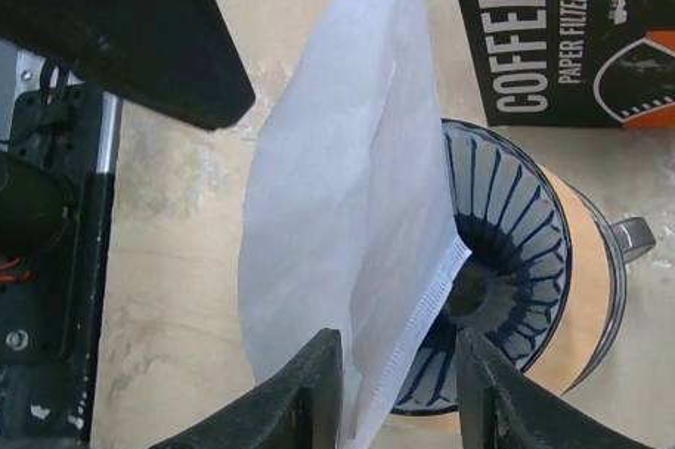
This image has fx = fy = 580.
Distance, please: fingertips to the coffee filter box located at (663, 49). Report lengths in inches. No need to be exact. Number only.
8
